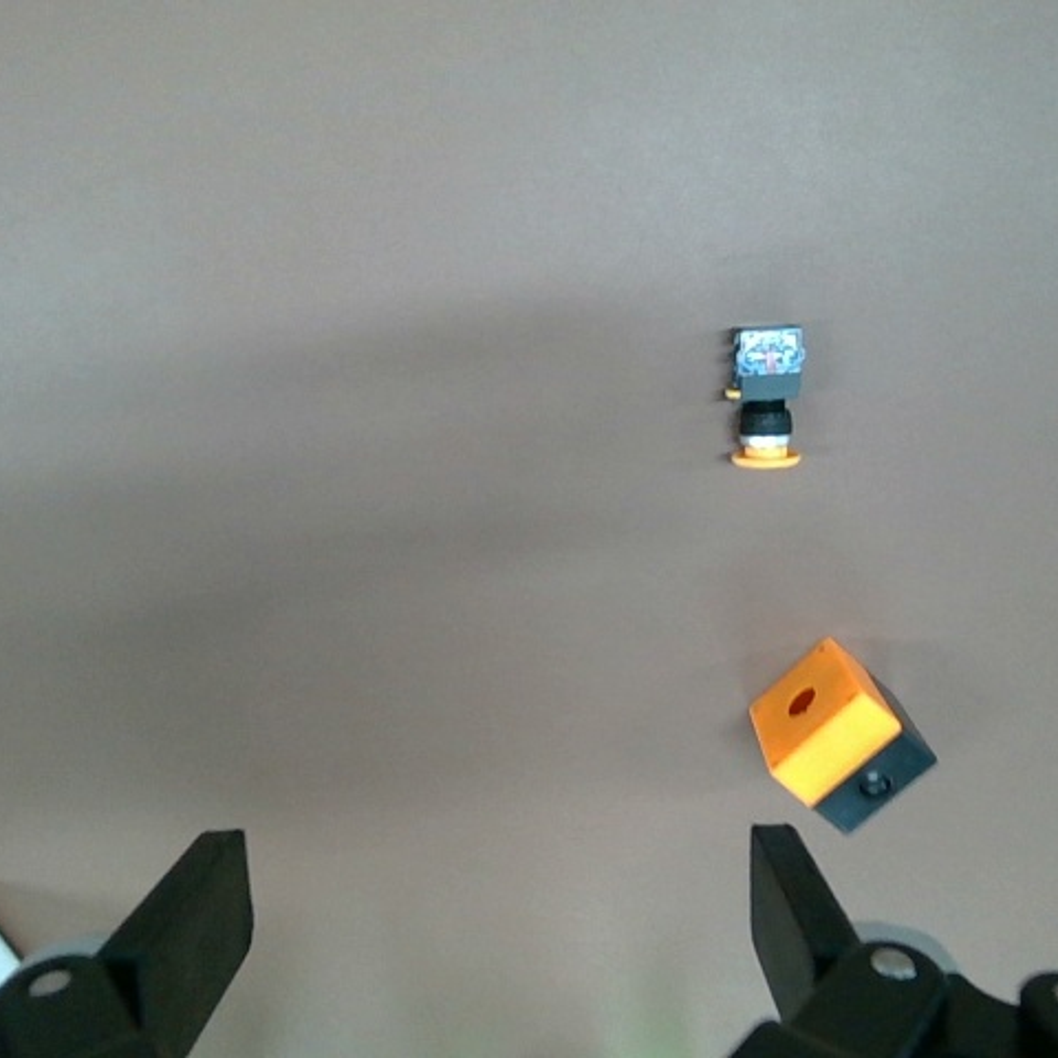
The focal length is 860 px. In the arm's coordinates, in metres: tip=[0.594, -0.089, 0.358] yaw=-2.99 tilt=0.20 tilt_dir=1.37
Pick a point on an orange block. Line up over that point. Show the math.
Orange block: pixel (823, 717)
Going straight down, the gripper lands at: (573, 454)
Error right in the image ≈ 0.144 m
Error up in the image ≈ -0.137 m
Image right, in the arm's axes = (cos(yaw), sin(yaw)) = (cos(-2.99), sin(-2.99)) = (-0.989, -0.151)
Image up, in the arm's axes = (-sin(yaw), cos(yaw)) = (0.151, -0.989)
Move = error right * image right + error up * image up = 0.144 * (-0.989, -0.151) + (-0.137) * (0.151, -0.989) = (-0.163, 0.114) m
New position = tip + move = (0.594, -0.089) + (-0.163, 0.114) = (0.431, 0.025) m
Distance to move = sqrt((-0.163)^2 + 0.114^2) = 0.199 m
Lined up already (within 0.02 m)? 0.199 >= 0.02, so no
